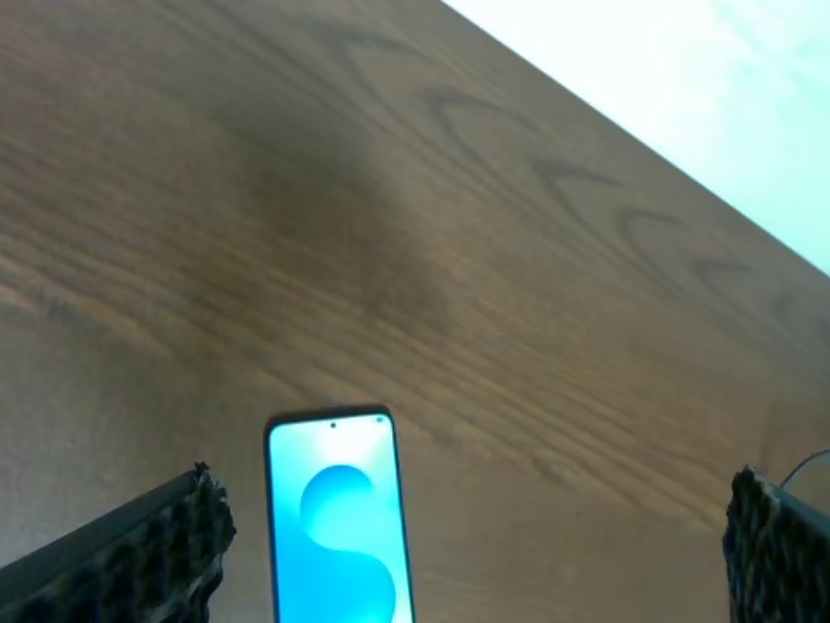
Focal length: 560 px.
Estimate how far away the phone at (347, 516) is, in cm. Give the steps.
Actual size ≈ 7.5 cm
Opposite edges: (268, 522), (402, 512)
Size in pixels = √((402 − 268)² + (522 − 512)²) = 134 px
Distance from the camera = focal length × actual size ÷ size in pixels = 560 × 7.5 ÷ 134 = 31.3 cm
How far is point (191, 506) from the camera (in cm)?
9.0
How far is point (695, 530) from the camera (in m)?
0.47
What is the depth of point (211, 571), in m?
0.10
